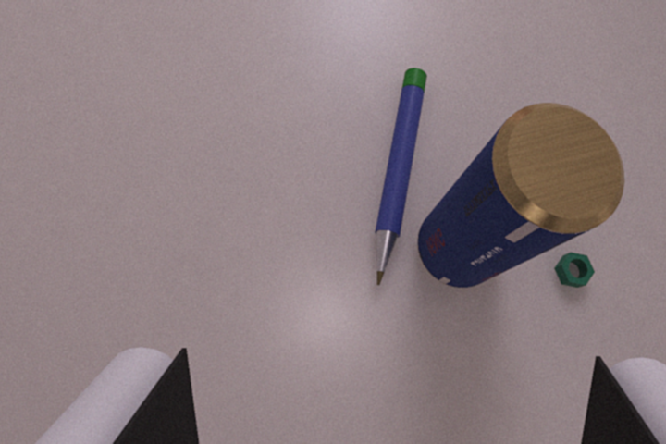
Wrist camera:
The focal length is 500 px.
Estimate the camera's range to the nut. Use cm. Number only. 31.6
Give me the side offset to the marker, measured from the fingertips. Use cm. Number only. Positive means right. 0.3
Along the approach vector, what's the offset from the TCP to the marker? Use cm. Number only. 22.5
Relative to the TCP, is the nut off to the right? (Y/N) Y
Tell me how much farther the gripper must advance to line up with the can. Use cm. Number only. 9.9
Which way is point x=317, y=119 from the hand, and how far along each of the hand's axes? Use cm. Number only. Positive means right and down and forward. (-4.9, -2.0, 25.0)
